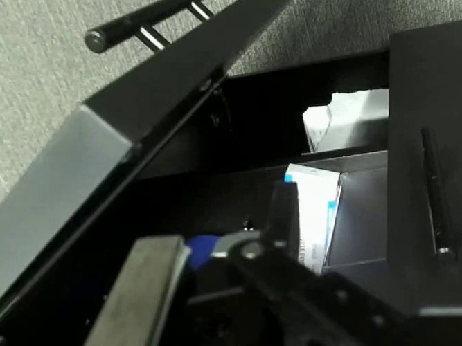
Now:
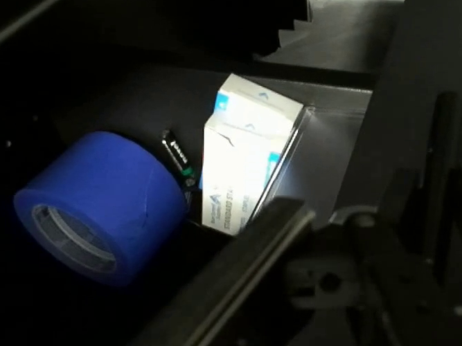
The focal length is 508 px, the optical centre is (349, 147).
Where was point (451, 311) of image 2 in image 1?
on the gripper
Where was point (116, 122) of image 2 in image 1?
[207, 226]
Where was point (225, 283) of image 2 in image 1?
on the gripper
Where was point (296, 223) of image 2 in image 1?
on the gripper
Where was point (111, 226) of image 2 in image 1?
hidden
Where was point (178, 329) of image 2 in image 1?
on the gripper
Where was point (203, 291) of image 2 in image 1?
on the gripper
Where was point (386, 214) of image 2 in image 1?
on the gripper
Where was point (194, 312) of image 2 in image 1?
on the gripper
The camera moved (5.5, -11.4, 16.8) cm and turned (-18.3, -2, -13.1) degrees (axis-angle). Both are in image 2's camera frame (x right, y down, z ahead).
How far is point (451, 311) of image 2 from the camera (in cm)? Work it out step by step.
Same point in image 1: it moves with the camera, so can't triangulate
Estimated depth ≈ 8.7 cm
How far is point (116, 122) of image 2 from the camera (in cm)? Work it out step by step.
Same point in image 1: (207, 226)
Lens distortion: small
Without the rotation = (207, 226) rotated by (18.3, 2, 13.1) degrees = (229, 31)
Parallax in x = 229 − 116 = 113 px
Pixels from centre = 229 − 349 = -120 px
Depth = (focal length × move right − pixels from centre × move ahead) ÷ parallax = (508 × 5.5 − (-120) × 16.8) ÷ 113 = (2794 − (-2016)) ÷ 113 = 4810 ÷ 113 = 42.6 cm
